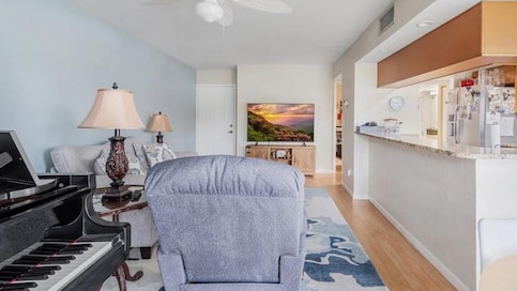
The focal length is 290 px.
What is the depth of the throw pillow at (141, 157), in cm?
366.1
